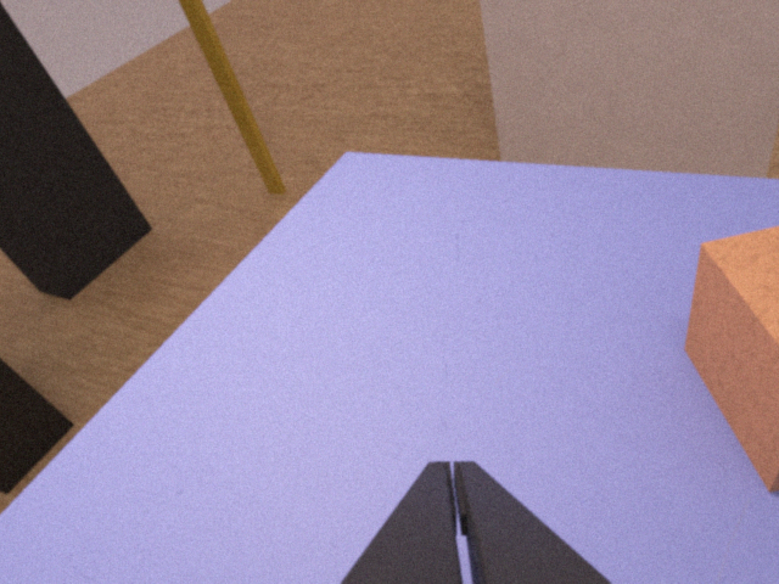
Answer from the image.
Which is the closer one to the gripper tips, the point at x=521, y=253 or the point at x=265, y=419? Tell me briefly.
It's the point at x=265, y=419.
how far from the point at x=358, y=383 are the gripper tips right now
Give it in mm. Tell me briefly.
I'd put it at 142 mm.
